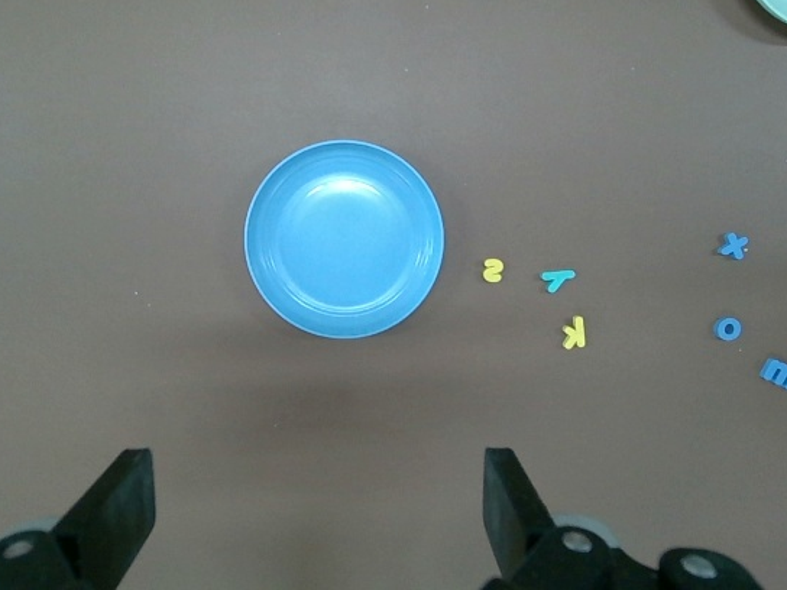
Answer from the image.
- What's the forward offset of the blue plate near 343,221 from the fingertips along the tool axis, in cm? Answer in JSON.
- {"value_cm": 41.4}
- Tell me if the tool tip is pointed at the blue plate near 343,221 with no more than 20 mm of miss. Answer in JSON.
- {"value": false}
